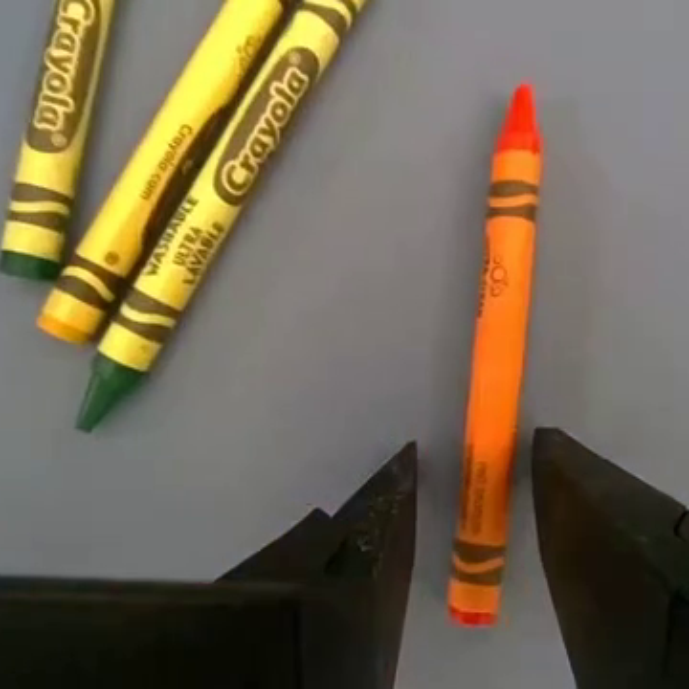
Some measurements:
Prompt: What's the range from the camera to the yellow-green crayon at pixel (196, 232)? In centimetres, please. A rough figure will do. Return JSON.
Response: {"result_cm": 10}

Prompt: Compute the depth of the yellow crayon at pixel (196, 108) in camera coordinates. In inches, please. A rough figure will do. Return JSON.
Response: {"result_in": 4}

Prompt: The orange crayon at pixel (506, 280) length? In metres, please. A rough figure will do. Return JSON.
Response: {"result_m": 0.09}

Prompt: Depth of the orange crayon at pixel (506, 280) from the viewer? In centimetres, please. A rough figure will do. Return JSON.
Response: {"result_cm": 10}

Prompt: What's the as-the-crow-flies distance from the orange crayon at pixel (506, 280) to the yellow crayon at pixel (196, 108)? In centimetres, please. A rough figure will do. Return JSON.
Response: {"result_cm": 6}

